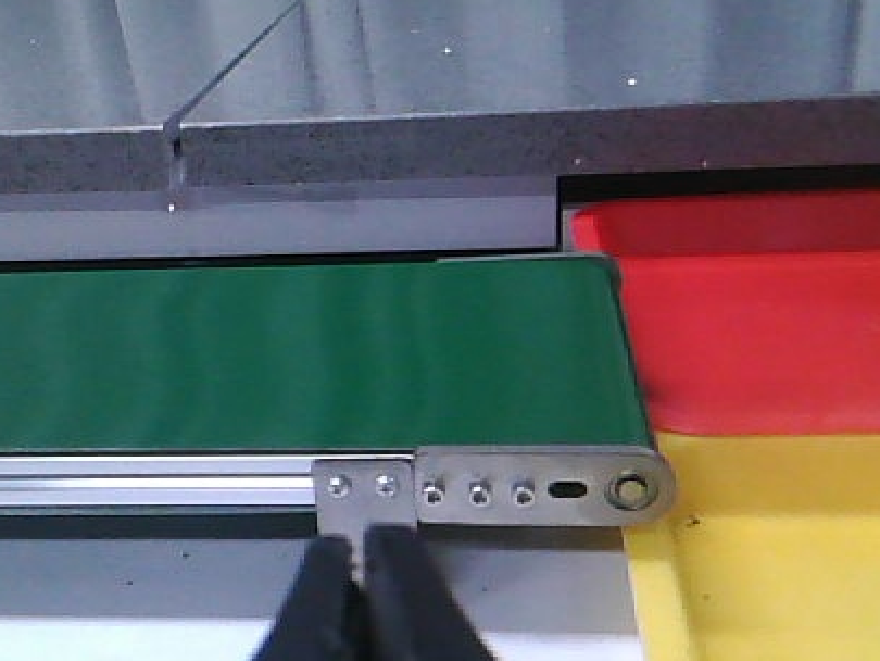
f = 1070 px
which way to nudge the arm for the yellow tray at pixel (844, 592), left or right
Right, as far as I can tell.
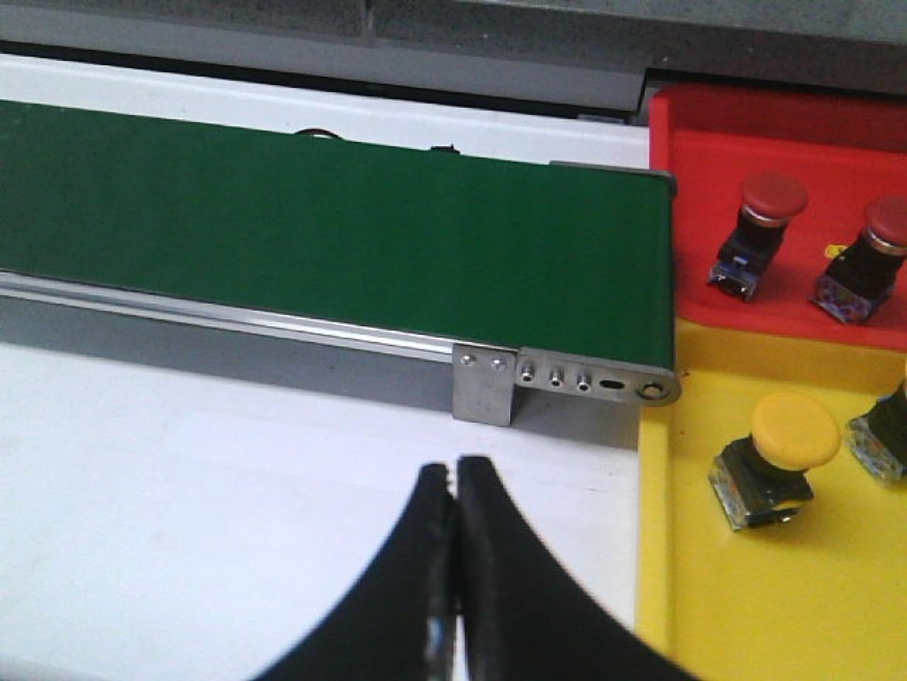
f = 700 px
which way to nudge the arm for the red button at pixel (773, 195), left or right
Right, as far as I can tell.
